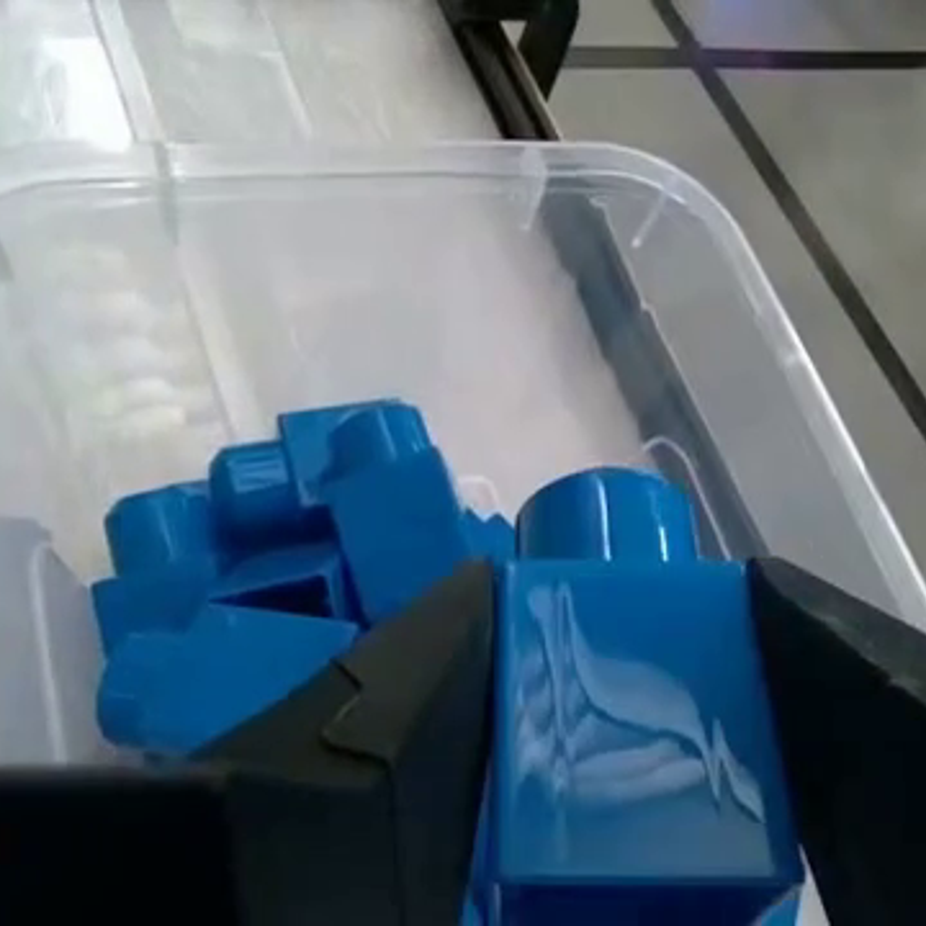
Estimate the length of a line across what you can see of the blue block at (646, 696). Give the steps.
True size: about 2.9 cm
Endpoints: (497, 699), (764, 695)
Size in pixels = sqrt((764 - 497)^2 + (699 - 695)^2) = 267 px
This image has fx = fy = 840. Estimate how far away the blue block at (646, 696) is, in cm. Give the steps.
Distance from the camera = focal length * true size / size in pixels = 840 * 2.9 / 267 = 9.1 cm
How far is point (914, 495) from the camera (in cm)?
161.1
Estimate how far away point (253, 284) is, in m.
0.346
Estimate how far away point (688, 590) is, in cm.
9.9
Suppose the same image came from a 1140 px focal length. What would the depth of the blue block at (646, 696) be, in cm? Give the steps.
Distance from the camera = focal length * true size / size in pixels = 1140 * 2.9 / 267 = 12.4 cm
